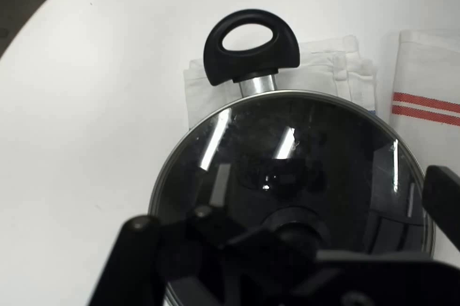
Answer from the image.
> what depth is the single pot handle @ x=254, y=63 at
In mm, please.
292 millimetres.
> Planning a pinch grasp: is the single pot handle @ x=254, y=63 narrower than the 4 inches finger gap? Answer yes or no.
Yes.
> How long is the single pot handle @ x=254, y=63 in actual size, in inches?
3.1 inches.
